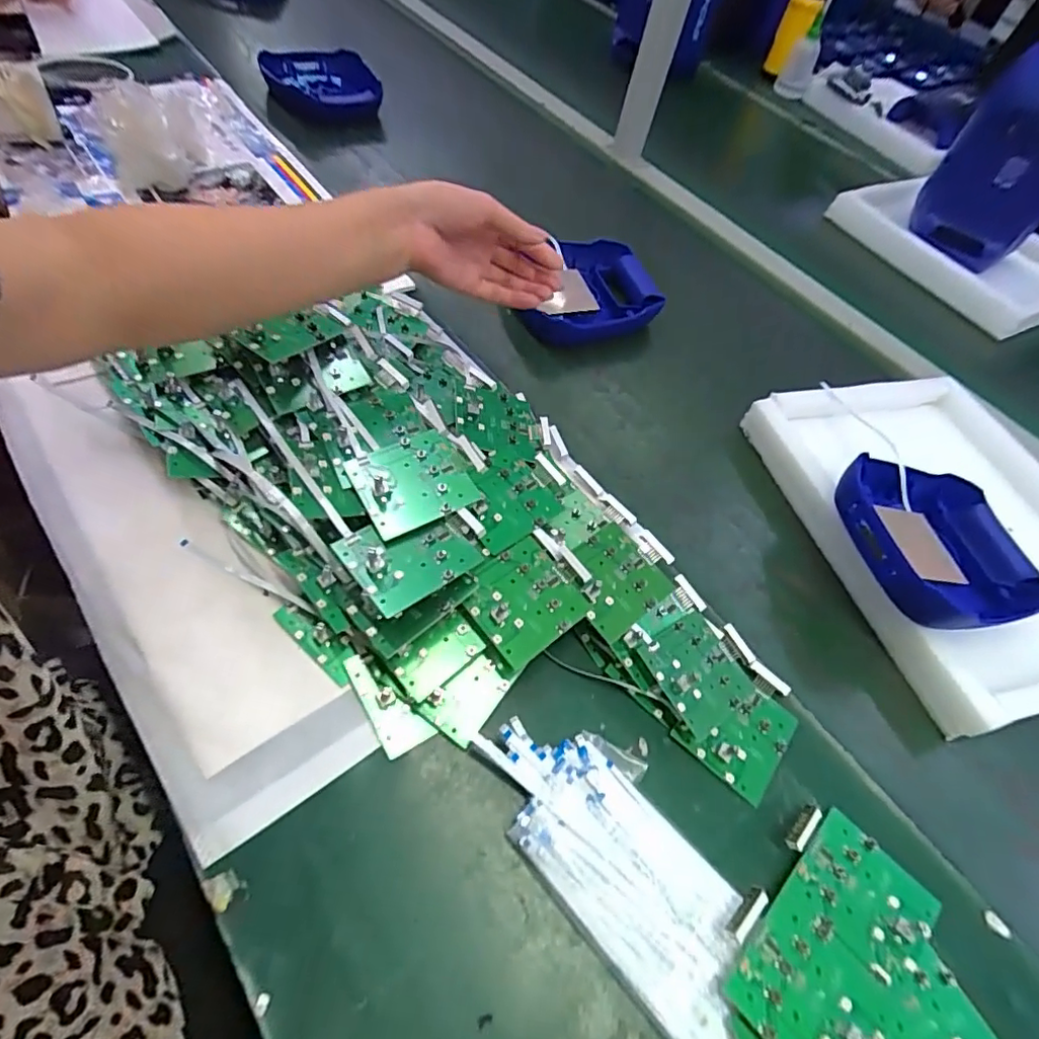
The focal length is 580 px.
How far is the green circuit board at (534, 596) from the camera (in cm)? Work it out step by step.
Endpoints: (484, 641), (567, 569)
Physical span ≈ 8.0 cm
Span in pixels = √((567 − 484)² + (641 − 569)²) = 110 px
Distance from the camera = focal length × physical span / span in pixels = 580 × 8.0 / 110 = 42.2 cm
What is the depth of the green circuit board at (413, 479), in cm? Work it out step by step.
Endpoints: (362, 504), (464, 461)
Physical span ≈ 8.3 cm
Span in pixels = √((464 − 362)² + (504 − 461)²) = 111 px
Distance from the camera = focal length × physical span / span in pixels = 580 × 8.3 / 111 = 43.4 cm
